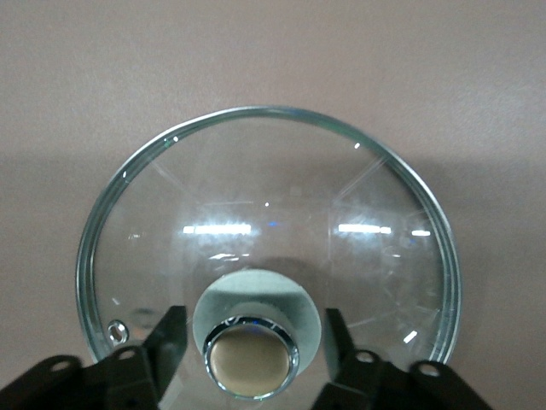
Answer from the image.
dist the spot at (479, 284) to the spot at (125, 260) in mm?
Answer:
~227 mm
Could you estimate how far the spot at (479, 284) is from the camera in mm?
Answer:
~210 mm
Which is farther away in this picture, the spot at (202, 207) or the spot at (416, 389)?
Answer:
the spot at (202, 207)
Depth reading at the spot at (249, 104) in mm?
Answer:
~198 mm
Tell me how far into the scene the spot at (230, 164) sits, measured from the camera. (Unit: mm)
Answer:
~197 mm
